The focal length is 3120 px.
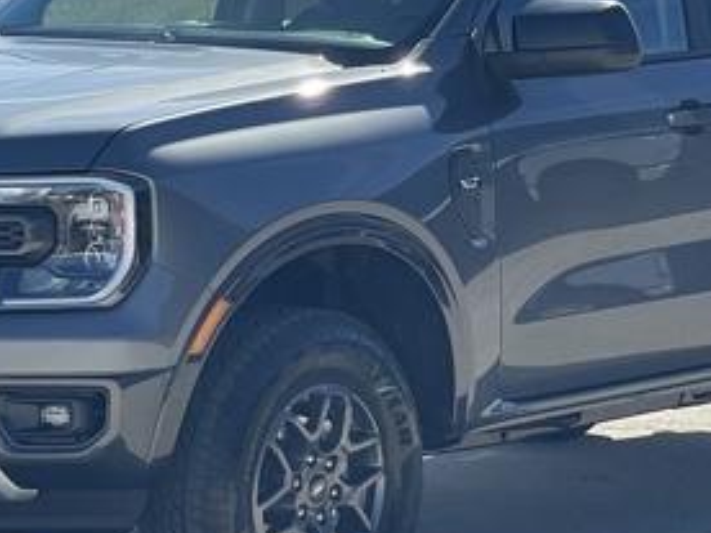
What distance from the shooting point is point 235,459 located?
23.0 feet

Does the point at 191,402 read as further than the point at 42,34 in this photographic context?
No

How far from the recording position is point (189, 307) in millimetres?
6910

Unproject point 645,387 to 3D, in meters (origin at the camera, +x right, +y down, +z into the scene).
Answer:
(0.77, 0.32, 8.25)

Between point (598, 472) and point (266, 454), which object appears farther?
point (598, 472)

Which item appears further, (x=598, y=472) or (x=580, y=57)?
(x=598, y=472)

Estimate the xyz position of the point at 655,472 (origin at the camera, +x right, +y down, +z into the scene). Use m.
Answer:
(0.96, 0.66, 9.94)

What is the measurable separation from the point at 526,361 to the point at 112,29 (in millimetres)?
1453

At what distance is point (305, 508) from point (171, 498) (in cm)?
39

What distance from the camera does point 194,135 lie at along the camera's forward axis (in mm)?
7017

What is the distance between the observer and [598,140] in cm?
799

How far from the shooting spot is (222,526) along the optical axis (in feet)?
23.0

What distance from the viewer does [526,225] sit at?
25.5ft

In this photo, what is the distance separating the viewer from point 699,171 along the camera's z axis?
27.2 ft

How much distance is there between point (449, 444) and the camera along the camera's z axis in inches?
306

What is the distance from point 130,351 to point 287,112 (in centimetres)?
79

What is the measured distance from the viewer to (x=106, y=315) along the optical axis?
680cm

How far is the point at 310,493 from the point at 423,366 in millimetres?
578

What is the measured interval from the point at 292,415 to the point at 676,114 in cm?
160

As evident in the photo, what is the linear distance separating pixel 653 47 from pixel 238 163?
1.72 metres

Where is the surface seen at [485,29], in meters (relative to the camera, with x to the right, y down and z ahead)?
(0.33, -0.60, 7.83)
